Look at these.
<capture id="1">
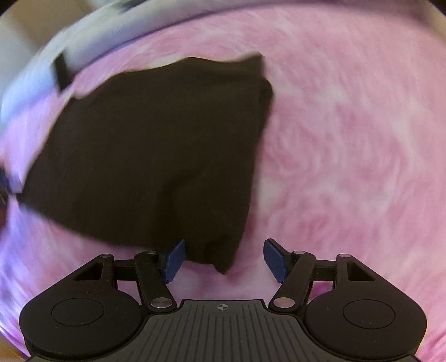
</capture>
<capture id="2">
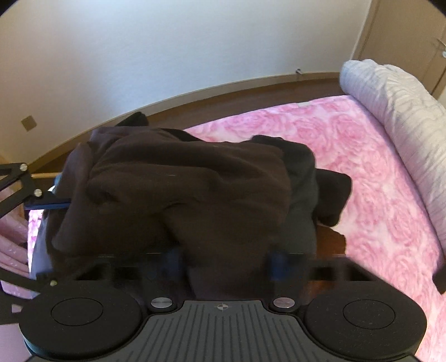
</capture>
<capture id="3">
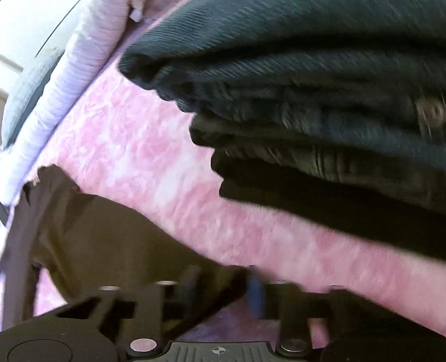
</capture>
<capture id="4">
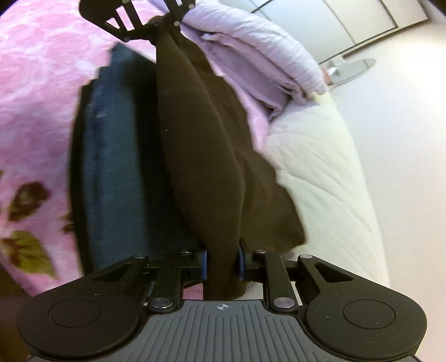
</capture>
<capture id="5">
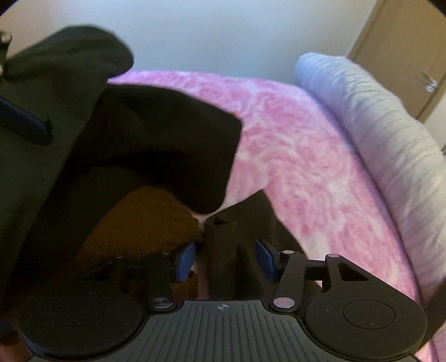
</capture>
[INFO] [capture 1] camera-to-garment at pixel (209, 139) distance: 23 cm
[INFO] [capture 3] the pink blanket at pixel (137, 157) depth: 28 cm
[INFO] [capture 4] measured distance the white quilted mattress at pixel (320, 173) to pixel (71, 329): 44 cm
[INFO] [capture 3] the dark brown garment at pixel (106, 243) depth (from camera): 25 cm
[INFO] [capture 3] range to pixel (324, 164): 9 cm
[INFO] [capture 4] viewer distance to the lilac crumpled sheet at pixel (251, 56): 61 cm
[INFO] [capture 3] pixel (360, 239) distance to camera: 12 cm
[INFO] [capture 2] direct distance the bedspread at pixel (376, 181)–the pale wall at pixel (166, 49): 106 cm
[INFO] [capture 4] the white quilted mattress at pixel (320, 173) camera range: 40 cm
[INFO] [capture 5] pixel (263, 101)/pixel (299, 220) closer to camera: Pixel (299, 220)
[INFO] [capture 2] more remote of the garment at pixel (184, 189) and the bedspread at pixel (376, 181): The bedspread
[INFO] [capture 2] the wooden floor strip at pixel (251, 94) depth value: 129 cm
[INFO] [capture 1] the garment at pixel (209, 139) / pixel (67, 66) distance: 63 cm
